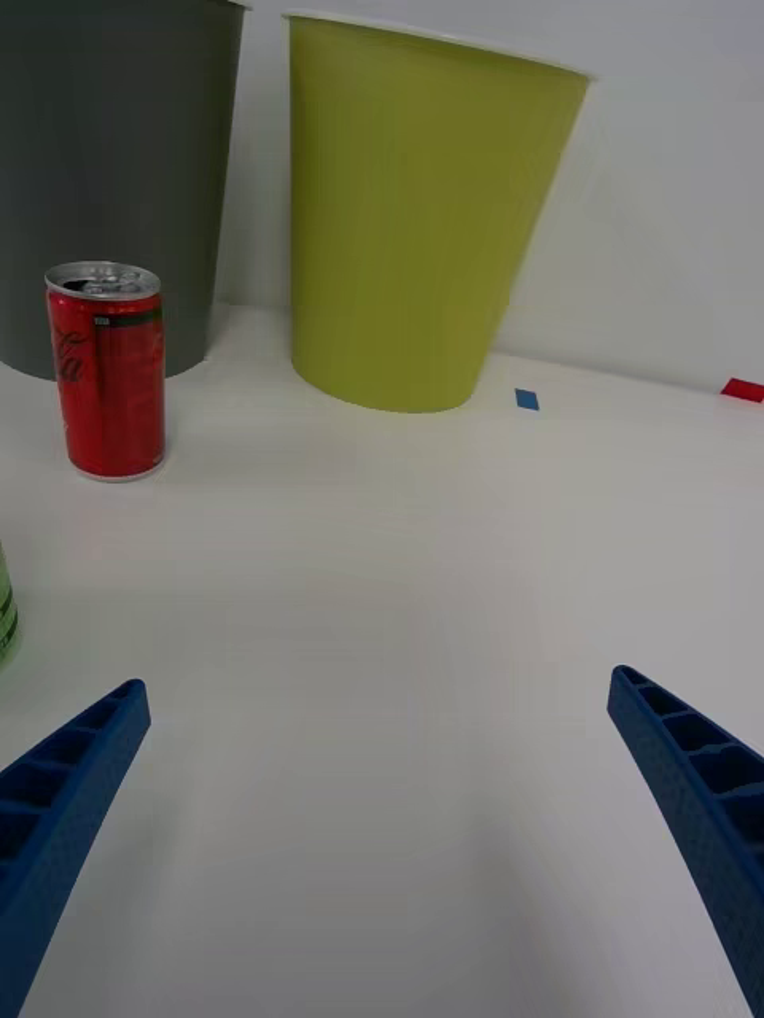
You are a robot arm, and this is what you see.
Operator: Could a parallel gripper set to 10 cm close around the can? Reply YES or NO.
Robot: YES
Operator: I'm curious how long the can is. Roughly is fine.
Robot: 11 cm
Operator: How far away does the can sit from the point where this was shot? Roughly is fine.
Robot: 30 cm
